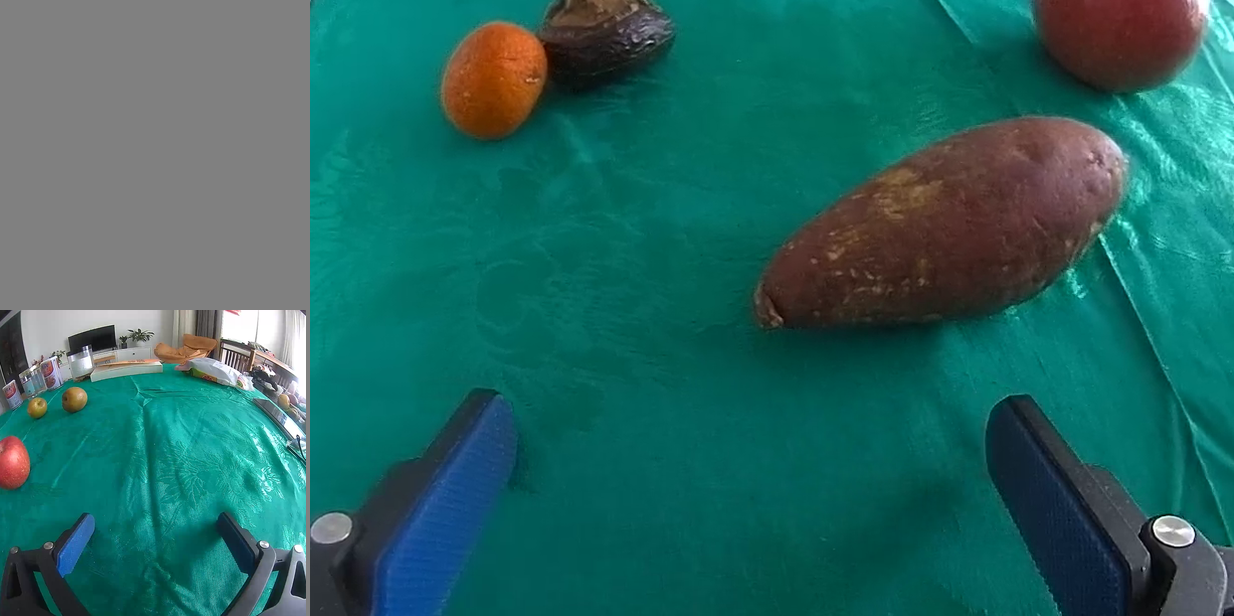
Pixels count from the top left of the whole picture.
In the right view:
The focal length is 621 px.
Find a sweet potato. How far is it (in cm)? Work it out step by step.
Pixel: (943, 239)
Edges: (907, 155), (972, 316)
Size in pixels = sqrt((972 - 907)**2 + (316 - 155)**2) = 174 px
Physical size ~ 3.5 cm
Distance from the camera = focal length * physical size / size in pixels = 621 * 3.5 / 174 = 12.5 cm
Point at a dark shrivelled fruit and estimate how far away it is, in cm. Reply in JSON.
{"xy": [605, 33], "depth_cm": 15.9}
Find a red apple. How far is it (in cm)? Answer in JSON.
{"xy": [1118, 0], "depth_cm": 16.3}
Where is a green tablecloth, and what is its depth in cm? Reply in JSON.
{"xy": [756, 519], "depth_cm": 10.7}
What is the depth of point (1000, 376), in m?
0.127
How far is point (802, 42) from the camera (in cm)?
19.8
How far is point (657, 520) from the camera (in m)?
0.105
